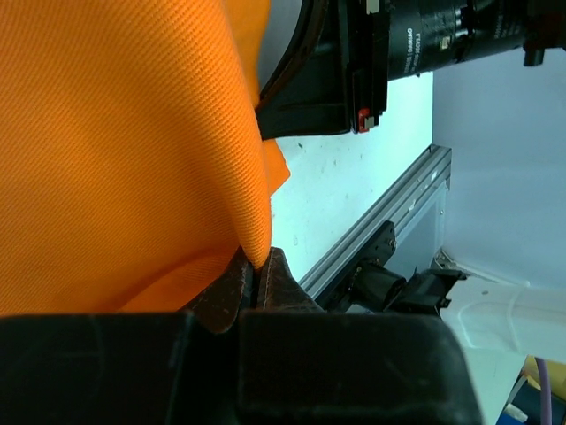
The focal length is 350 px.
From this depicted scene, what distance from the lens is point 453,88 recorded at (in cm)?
51.9

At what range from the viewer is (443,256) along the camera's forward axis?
2.469 ft

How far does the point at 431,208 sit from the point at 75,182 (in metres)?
0.61

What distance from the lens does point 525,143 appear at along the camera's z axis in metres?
0.51

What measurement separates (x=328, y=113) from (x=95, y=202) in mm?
168

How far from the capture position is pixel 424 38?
0.21m

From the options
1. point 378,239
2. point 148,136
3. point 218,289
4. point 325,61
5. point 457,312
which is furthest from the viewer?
point 378,239

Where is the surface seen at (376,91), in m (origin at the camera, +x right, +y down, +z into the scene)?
(0.065, -0.081, 0.224)

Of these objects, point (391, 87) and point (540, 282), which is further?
point (540, 282)

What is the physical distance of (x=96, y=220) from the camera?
15.2cm

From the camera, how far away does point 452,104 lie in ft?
1.76

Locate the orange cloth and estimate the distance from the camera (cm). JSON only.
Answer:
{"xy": [133, 150], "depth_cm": 13.7}

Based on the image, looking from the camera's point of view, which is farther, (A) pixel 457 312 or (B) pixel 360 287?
(B) pixel 360 287

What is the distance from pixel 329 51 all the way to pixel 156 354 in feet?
0.72

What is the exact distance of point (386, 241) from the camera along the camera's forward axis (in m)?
0.53

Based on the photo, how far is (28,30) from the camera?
0.11 m

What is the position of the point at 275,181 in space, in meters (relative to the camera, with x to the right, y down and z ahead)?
(-0.001, -0.027, 0.272)

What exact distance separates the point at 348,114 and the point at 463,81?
14.40 inches
